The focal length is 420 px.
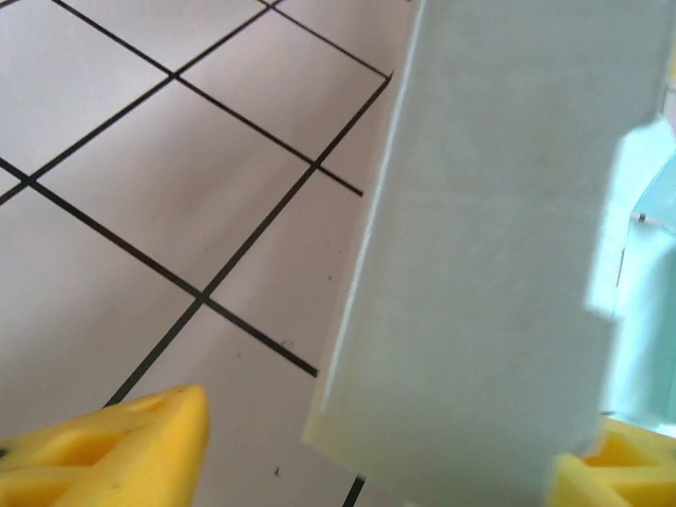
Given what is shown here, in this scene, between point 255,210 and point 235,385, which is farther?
point 255,210

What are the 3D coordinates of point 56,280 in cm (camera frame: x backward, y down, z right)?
(-17.8, 1.1, -12.0)

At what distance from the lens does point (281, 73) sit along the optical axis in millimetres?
267

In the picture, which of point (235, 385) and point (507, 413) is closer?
point (507, 413)

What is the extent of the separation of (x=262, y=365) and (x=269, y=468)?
4.1cm

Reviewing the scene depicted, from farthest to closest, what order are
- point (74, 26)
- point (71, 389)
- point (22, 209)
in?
point (74, 26)
point (22, 209)
point (71, 389)

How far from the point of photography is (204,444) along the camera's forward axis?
9.6 cm

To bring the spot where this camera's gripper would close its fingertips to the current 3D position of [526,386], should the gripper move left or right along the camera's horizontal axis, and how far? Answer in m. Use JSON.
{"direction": "right", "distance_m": 0.023}

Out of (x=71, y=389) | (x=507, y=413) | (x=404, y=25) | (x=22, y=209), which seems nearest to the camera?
(x=507, y=413)

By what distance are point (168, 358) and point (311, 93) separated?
181 millimetres

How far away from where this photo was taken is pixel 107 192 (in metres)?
0.202

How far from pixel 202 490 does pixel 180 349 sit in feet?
0.183

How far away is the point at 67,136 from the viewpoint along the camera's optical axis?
0.689ft

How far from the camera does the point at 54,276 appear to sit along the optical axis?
0.586 feet

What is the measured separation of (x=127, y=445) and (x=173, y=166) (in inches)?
6.97

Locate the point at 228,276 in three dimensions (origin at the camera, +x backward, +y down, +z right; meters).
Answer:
(-0.198, 0.010, -0.051)

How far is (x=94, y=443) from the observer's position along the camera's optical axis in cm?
7.2

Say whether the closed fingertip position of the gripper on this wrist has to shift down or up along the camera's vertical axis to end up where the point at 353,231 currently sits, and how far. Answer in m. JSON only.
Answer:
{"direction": "up", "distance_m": 0.047}

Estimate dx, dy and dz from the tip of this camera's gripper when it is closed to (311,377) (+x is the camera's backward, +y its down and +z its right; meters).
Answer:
(-0.092, 0.020, -0.012)

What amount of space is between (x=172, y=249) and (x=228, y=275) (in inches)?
1.14

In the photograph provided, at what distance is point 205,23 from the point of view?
271 mm

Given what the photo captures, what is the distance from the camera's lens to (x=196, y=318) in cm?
18.5

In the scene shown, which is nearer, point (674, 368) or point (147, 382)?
point (147, 382)

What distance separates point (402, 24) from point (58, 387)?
0.325 meters

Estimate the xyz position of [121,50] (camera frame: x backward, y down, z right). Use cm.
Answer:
(-24.4, -12.1, -12.6)

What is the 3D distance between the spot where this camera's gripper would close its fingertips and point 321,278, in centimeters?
11.8

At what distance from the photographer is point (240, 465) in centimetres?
16.4
